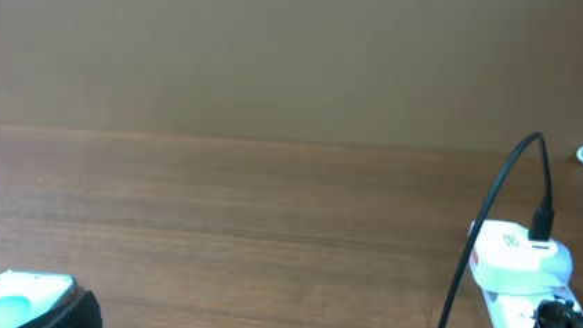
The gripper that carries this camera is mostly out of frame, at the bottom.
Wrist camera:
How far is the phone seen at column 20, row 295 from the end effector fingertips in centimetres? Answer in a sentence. That's about 34.7 centimetres.
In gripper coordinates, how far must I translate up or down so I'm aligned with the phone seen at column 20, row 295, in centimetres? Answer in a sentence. The gripper should go 16.9 centimetres down.
